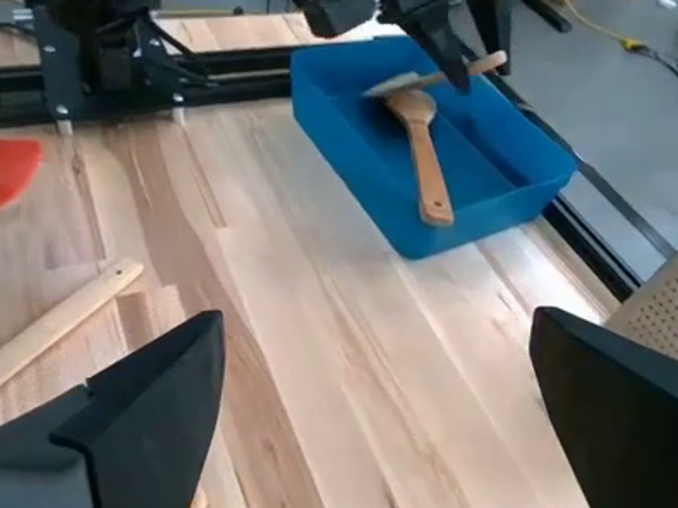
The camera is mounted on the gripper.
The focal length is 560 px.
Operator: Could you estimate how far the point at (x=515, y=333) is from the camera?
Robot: 45.9 cm.
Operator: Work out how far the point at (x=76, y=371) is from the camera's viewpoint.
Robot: I'd estimate 37.2 cm.
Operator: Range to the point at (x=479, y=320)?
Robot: About 46.2 cm.
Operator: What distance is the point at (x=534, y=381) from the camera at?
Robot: Depth: 43.1 cm.
